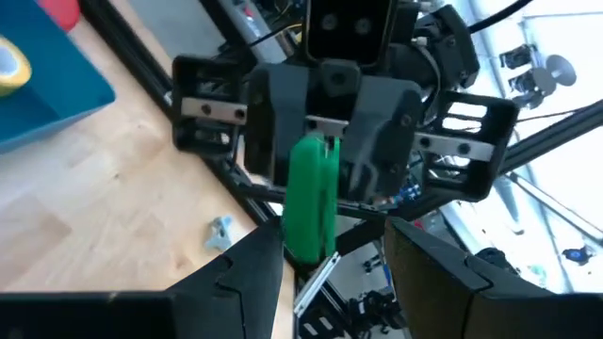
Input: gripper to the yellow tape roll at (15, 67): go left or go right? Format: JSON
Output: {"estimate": "left"}
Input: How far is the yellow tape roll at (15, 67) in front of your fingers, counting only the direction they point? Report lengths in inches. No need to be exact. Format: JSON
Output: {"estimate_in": 8}
